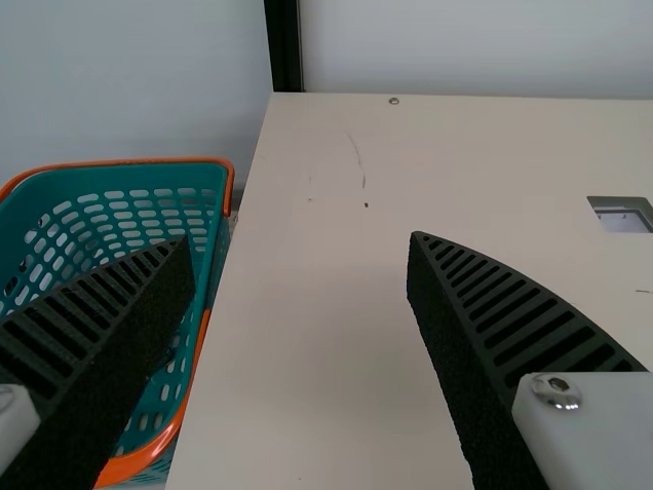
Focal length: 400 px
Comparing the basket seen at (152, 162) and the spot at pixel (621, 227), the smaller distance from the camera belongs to the spot at pixel (621, 227).
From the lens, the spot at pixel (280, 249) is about 14.8 in away.
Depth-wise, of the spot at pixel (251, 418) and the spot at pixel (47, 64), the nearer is the spot at pixel (251, 418).
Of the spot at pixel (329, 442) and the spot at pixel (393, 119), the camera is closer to the spot at pixel (329, 442).
